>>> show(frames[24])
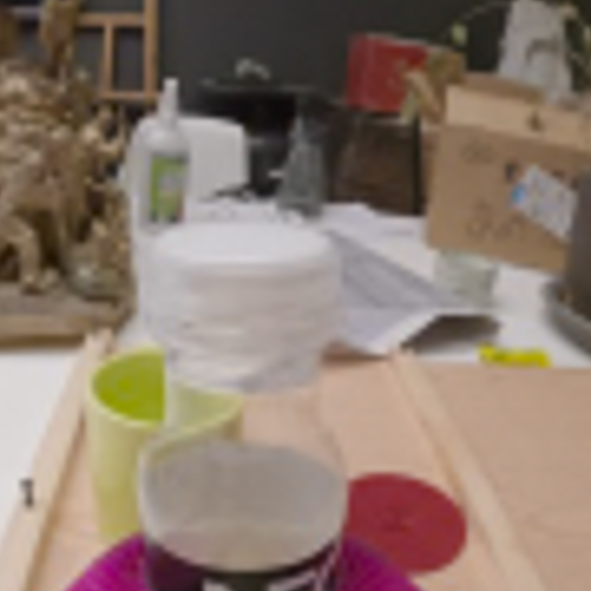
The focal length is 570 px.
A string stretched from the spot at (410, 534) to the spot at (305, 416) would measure 10.3 in.
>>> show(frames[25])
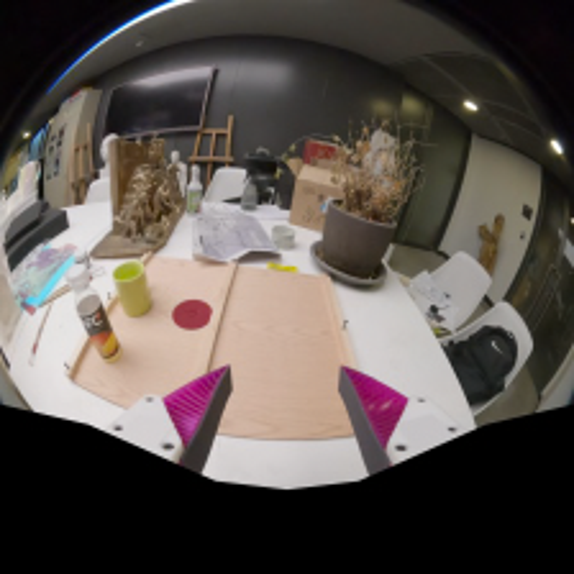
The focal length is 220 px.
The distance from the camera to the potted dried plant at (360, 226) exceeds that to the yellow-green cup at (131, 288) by 7.8 in.
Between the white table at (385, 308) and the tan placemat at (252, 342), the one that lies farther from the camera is the white table.
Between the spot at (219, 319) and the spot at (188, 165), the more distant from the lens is the spot at (188, 165).
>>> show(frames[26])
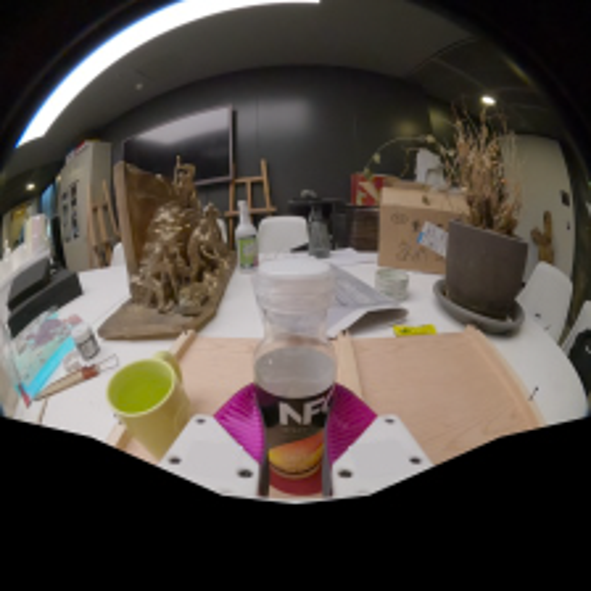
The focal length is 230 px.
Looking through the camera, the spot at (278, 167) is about 80.8 in away.
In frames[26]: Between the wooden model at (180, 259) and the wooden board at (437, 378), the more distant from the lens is the wooden model.
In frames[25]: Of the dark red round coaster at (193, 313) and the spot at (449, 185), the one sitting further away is the spot at (449, 185).
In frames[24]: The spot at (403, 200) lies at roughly 87.9 in from the camera.
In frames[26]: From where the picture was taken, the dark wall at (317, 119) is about 72.8 in away.
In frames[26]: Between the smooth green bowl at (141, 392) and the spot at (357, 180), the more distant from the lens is the spot at (357, 180).
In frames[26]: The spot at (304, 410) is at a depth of 4.2 in.
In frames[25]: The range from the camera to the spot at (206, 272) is 23.0 in.
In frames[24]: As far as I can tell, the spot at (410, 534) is 12.8 in from the camera.
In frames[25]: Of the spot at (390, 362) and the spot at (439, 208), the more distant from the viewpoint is the spot at (439, 208).
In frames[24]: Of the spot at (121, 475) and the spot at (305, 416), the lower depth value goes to the spot at (305, 416).
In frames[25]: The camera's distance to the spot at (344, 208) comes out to 25.9 in.
